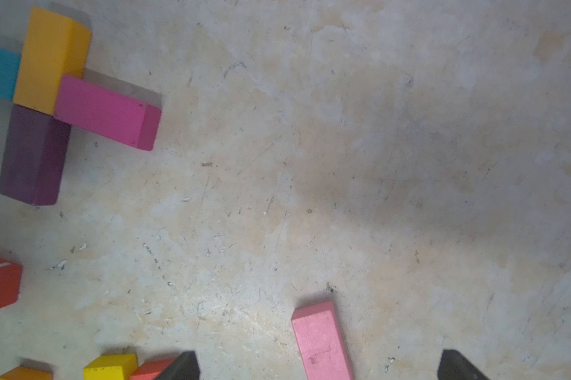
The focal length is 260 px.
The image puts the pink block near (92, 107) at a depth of 6.6 in.
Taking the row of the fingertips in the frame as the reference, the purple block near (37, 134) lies above it.
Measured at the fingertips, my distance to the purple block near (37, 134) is 8.6 in.
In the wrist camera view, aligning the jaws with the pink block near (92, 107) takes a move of 5.8 in left and 2.5 in up.
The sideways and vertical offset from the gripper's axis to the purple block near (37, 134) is 7.3 in left and 1.9 in up.
